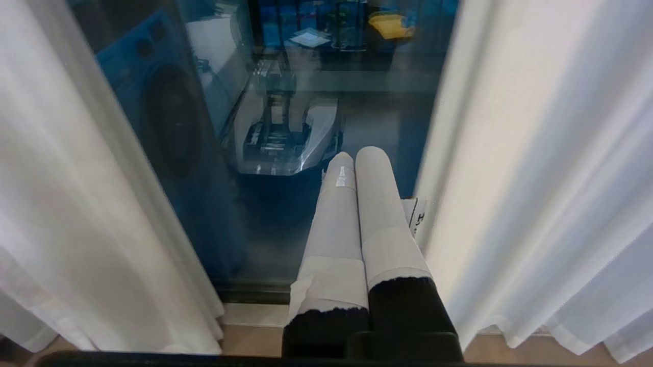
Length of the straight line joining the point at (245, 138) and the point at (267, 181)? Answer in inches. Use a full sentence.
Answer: The point at (245, 138) and the point at (267, 181) sit about 5.5 inches from each other.
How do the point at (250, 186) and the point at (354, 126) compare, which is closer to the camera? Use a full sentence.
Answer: Of the two, the point at (250, 186) and the point at (354, 126), the one nearest the camera is the point at (354, 126).
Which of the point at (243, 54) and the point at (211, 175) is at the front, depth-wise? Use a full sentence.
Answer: Comparing how far the point at (243, 54) and the point at (211, 175) are from the camera, the nearer is the point at (243, 54).
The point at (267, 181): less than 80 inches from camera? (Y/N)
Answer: Y
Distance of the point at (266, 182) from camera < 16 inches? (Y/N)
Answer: N
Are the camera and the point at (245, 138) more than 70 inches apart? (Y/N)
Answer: N
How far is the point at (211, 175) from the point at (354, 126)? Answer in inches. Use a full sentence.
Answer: The straight-line distance between the point at (211, 175) and the point at (354, 126) is 16.0 inches.
